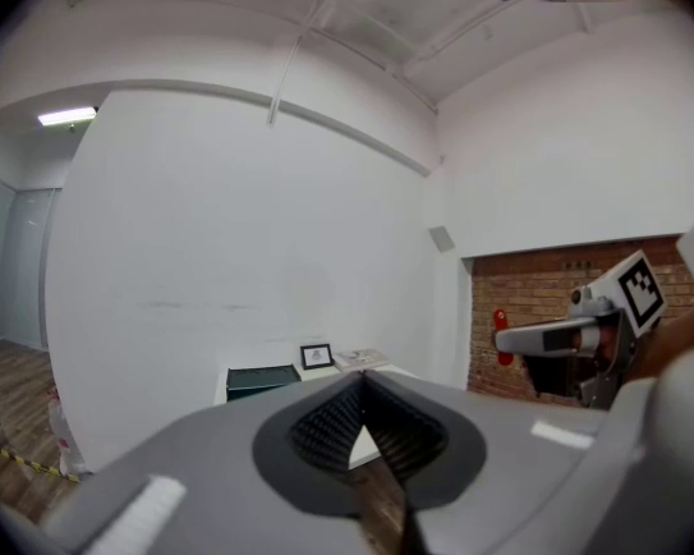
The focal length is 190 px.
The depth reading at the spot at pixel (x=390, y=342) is 114 cm.
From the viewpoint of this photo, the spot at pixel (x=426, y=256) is 136 cm away.
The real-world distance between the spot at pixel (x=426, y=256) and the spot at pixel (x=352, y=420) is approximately 143 cm.
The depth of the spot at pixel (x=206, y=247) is 69 cm.
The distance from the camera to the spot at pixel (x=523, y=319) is 102 cm.
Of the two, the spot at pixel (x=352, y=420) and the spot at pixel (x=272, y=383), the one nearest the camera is the spot at pixel (x=352, y=420).
